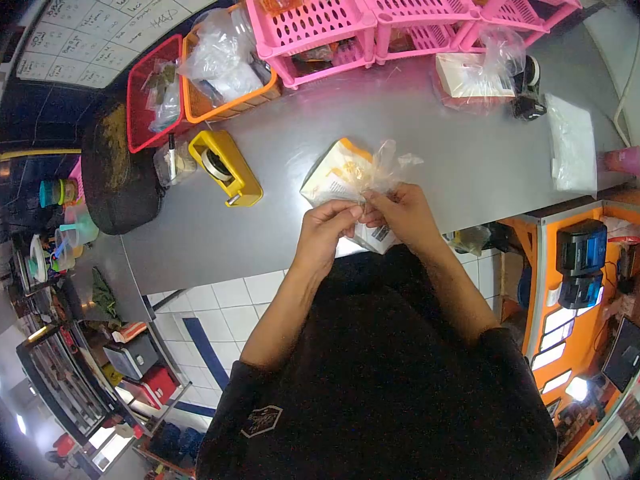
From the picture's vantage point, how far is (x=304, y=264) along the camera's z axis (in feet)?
1.122

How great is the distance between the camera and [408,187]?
317mm

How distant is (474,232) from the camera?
96.6cm

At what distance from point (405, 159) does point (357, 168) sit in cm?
8.3

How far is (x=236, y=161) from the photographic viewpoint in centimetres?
52.7

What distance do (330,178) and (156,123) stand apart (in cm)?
52.0

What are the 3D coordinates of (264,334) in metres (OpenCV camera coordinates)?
(-0.089, 0.148, 0.363)

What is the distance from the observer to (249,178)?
54.2 centimetres

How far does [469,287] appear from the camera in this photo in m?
0.305

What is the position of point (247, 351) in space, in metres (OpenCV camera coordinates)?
(-0.123, 0.187, 0.371)

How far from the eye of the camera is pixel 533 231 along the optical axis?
487 millimetres

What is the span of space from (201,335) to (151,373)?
80.9 cm

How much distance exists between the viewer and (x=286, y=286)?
357 millimetres

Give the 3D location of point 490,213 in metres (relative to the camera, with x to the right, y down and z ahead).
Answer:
(0.427, -0.066, 0.508)

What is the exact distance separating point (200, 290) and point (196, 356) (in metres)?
0.760

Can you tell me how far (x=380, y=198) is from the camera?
0.321 meters
